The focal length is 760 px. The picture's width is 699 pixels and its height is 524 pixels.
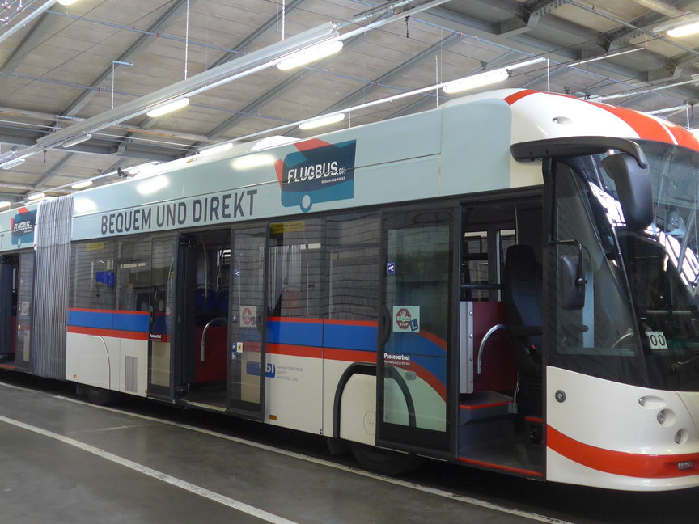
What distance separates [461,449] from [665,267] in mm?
2049

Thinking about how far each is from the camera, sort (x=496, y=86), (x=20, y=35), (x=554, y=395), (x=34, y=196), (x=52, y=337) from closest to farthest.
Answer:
(x=554, y=395)
(x=52, y=337)
(x=20, y=35)
(x=496, y=86)
(x=34, y=196)

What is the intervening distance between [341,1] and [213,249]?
242 inches

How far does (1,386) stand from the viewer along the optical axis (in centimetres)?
1338

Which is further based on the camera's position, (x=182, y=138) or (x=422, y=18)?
(x=182, y=138)

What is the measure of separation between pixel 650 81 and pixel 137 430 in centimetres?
1305

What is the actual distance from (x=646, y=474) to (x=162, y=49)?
1340cm

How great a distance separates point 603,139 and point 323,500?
3.42m

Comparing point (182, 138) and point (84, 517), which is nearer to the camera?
point (84, 517)

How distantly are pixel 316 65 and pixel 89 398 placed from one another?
28.9 feet

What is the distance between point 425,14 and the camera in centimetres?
1235

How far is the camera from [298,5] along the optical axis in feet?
45.2

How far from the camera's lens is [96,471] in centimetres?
699

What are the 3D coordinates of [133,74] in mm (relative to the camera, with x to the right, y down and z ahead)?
(-4813, -4165, 16721)

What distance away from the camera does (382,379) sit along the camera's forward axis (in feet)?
21.3

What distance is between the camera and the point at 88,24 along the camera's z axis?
47.0 feet

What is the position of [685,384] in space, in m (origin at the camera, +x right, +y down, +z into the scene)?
(2.19, 0.80, 5.03)

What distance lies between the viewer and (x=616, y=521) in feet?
18.1

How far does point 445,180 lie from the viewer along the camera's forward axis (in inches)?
242

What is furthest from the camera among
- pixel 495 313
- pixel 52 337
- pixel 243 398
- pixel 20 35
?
pixel 20 35

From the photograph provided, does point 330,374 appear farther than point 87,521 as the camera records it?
Yes

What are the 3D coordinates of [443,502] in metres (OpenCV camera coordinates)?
(0.73, 1.87, 6.01)

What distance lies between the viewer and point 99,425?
935cm
